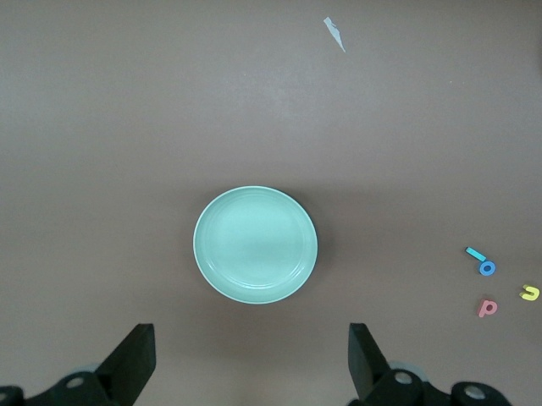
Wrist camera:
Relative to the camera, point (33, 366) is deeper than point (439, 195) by 105 millimetres.
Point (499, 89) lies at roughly 477 millimetres from the camera.
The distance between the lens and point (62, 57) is 498 millimetres.
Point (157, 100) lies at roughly 505 millimetres from the camera.
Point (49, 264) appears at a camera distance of 574 millimetres.
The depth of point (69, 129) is 521 millimetres.
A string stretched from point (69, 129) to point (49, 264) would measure 241 millimetres.
